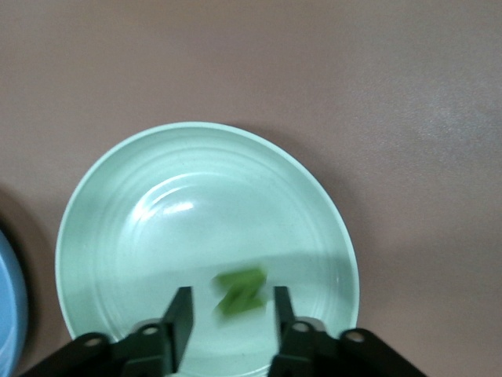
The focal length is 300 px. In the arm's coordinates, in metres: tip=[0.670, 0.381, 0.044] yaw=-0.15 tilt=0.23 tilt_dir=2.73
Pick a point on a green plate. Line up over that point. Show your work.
Green plate: pixel (190, 202)
Going straight down, the gripper lands at: (249, 275)
Error right in the picture ≈ -0.042 m
Error up in the picture ≈ 0.048 m
Picture right, in the arm's axes = (cos(yaw), sin(yaw)) = (cos(-0.15), sin(-0.15)) = (0.989, -0.149)
Picture up, in the arm's axes = (-sin(yaw), cos(yaw)) = (0.149, 0.989)
Move = error right × picture right + error up × picture up = -0.042 × (0.989, -0.149) + 0.048 × (0.149, 0.989) = (-0.034, 0.054) m
Target = tip + move = (0.670, 0.381) + (-0.034, 0.054) = (0.636, 0.435) m
Length of the move = √((-0.034)² + 0.054²) = 0.064 m
Already lined up (within 0.02 m)? 0.064 ≥ 0.02, so no
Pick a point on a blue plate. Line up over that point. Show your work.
Blue plate: pixel (12, 290)
Going straight down, the gripper lands at: (249, 275)
Error right in the picture ≈ -0.175 m
Error up in the picture ≈ -0.016 m
Picture right, in the arm's axes = (cos(yaw), sin(yaw)) = (cos(-0.15), sin(-0.15)) = (0.989, -0.149)
Picture up, in the arm's axes = (-sin(yaw), cos(yaw)) = (0.149, 0.989)
Move = error right × picture right + error up × picture up = -0.175 × (0.989, -0.149) + (-0.016) × (0.149, 0.989) = (-0.175, 0.010) m
Target = tip + move = (0.670, 0.381) + (-0.175, 0.010) = (0.495, 0.391) m
Length of the move = √((-0.175)² + 0.010²) = 0.175 m
Already lined up (within 0.02 m)? 0.175 ≥ 0.02, so no
